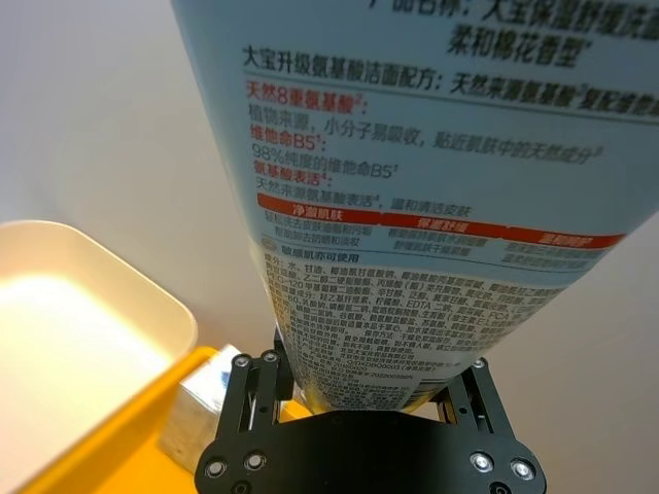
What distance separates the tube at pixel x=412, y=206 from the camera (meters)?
0.058

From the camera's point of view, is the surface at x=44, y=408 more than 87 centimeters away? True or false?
False.

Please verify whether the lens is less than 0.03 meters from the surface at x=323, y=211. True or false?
False.

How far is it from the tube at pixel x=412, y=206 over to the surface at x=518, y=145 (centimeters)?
1.6

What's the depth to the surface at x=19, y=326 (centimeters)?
41.5

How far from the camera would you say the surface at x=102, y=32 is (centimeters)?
34.4

